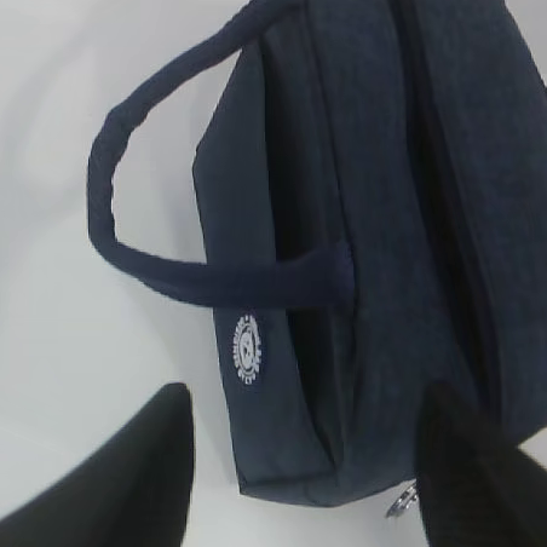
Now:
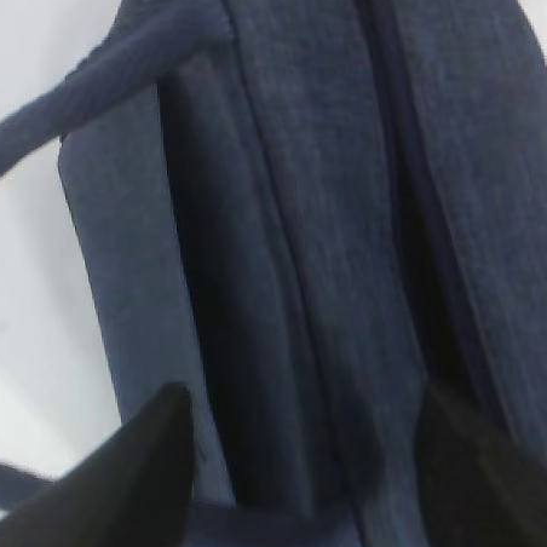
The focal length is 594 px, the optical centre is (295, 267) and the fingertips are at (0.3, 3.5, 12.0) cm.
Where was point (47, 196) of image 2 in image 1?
[183, 204]
